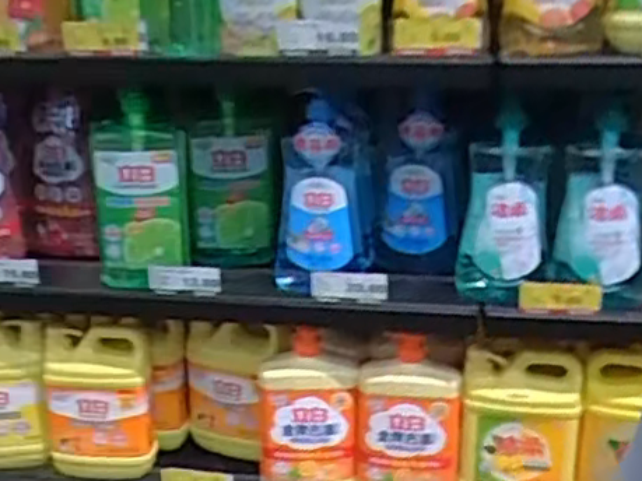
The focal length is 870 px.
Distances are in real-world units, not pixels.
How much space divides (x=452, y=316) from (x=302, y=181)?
262mm

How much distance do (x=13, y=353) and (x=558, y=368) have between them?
749mm

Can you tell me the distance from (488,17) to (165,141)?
0.408 metres

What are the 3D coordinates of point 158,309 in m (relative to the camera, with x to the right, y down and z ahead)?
(-0.215, 0.092, 1.143)

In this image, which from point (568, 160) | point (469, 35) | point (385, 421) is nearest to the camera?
point (469, 35)

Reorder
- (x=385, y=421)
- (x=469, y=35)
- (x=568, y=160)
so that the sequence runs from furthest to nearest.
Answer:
(x=385, y=421) > (x=568, y=160) > (x=469, y=35)

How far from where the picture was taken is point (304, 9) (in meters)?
1.007

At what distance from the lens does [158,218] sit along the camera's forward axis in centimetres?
109.0

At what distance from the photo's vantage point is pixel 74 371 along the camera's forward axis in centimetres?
119.6

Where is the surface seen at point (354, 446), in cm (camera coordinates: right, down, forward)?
(4.5, 28.0, 117.8)

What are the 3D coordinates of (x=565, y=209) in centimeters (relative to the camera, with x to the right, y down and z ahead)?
(29.8, -3.8, 106.8)

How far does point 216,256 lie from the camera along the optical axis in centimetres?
115.5

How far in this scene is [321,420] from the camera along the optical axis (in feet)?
3.841

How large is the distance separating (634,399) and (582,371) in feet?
0.235

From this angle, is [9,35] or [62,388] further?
[62,388]

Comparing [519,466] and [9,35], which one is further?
[519,466]

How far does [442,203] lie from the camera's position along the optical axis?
1145 mm

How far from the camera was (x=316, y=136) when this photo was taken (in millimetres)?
1016

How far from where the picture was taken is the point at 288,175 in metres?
1.073

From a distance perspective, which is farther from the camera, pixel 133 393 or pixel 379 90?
pixel 133 393

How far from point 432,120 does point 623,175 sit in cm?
23.3

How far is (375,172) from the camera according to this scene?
110.6 centimetres

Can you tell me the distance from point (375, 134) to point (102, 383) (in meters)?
0.517
